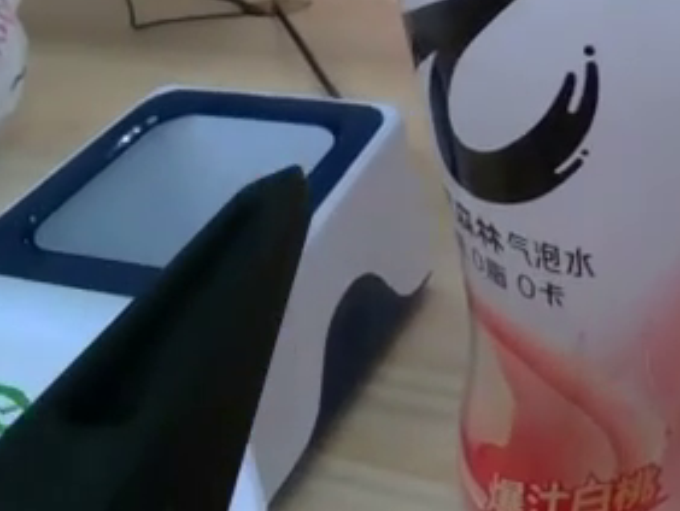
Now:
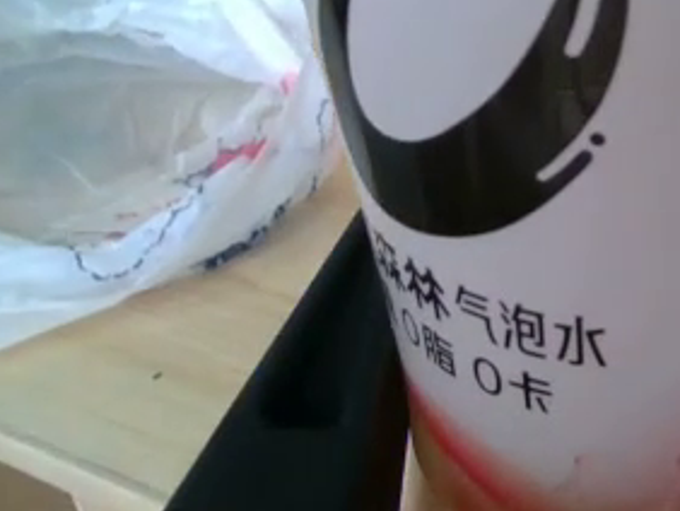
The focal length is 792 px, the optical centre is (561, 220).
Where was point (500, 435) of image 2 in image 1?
moved
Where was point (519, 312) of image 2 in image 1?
moved
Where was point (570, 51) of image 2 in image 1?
moved
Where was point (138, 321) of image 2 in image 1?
out of view
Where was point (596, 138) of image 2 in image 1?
moved
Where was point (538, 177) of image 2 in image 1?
moved
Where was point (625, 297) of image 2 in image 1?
moved
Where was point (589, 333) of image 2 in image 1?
moved
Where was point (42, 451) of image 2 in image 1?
out of view
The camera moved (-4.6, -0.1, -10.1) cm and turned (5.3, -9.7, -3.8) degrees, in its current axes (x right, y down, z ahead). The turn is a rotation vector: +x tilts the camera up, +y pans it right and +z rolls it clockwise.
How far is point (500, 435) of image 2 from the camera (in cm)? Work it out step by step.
Same point in image 1: it moved, so can't triangulate
Depth ≈ 8.1 cm
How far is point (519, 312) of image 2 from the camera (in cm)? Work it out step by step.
Same point in image 1: it moved, so can't triangulate
Depth ≈ 7.2 cm
